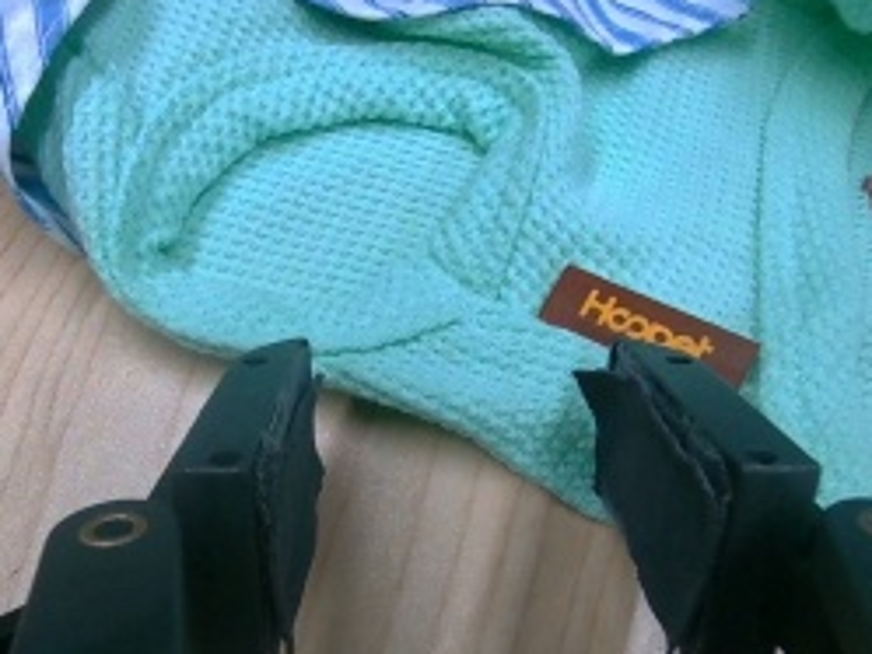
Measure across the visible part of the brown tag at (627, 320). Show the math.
True size ≈ 2.9 cm
Opposite edges: (553, 291), (748, 369)
Size in the image = √((748 - 553)² + (369 - 291)²) = 210 px
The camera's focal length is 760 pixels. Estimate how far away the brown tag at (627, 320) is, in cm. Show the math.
Distance = focal length × true size / size in the image = 760 × 2.9 / 210 = 10.5 cm
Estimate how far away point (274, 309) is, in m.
0.11
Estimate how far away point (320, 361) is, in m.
0.10
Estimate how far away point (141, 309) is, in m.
0.11
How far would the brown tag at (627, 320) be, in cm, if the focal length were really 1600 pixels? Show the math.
Distance = focal length × true size / size in the image = 1600 × 2.9 / 210 = 22.1 cm
